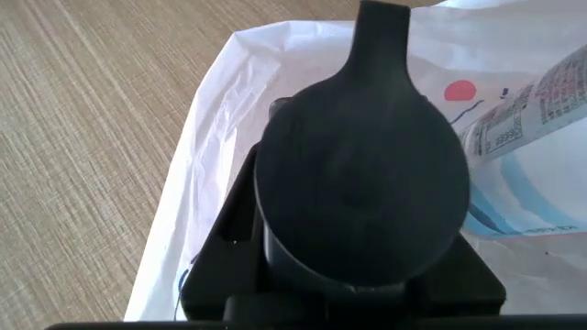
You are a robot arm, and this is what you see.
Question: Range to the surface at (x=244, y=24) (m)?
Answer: Roughly 0.235m from the viewpoint.

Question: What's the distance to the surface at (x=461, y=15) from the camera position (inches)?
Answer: It's 8.6in away.

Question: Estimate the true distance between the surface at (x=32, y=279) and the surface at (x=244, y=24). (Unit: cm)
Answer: roughly 22.0cm

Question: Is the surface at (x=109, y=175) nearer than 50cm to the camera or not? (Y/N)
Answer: Y

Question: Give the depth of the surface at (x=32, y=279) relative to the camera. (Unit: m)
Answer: 0.171m or so.

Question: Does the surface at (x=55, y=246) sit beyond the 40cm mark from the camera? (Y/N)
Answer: N

